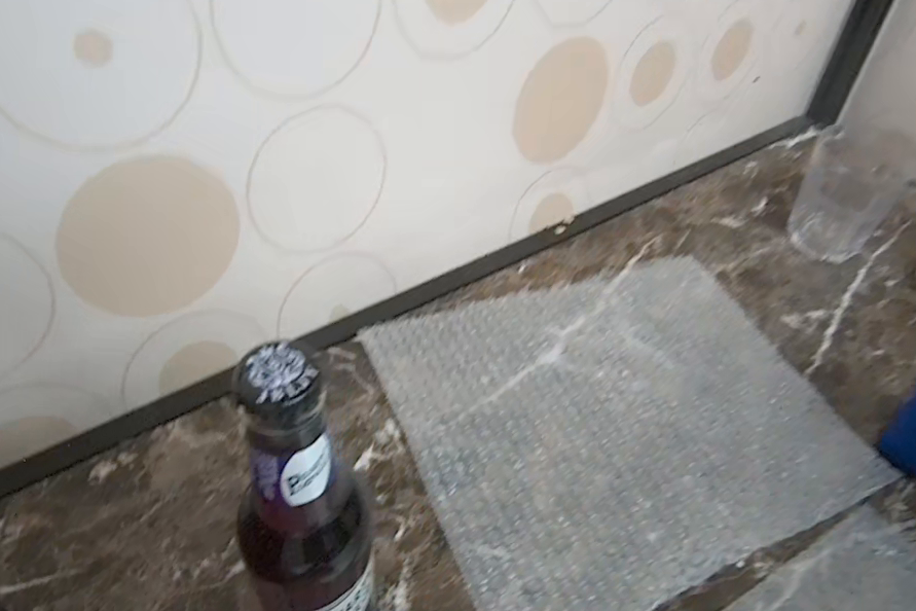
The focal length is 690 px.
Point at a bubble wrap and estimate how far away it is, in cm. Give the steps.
Pixel: (626, 443)
Edges: (576, 284), (702, 580)
Span in pixels = √((702 − 576)² + (580 − 284)²) = 322 px
True span ≈ 24.3 cm
Distance = focal length × true span / span in pixels = 690 × 24.3 / 322 = 52.1 cm
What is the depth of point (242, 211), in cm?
45.2
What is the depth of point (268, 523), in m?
0.251
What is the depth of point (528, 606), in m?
0.397
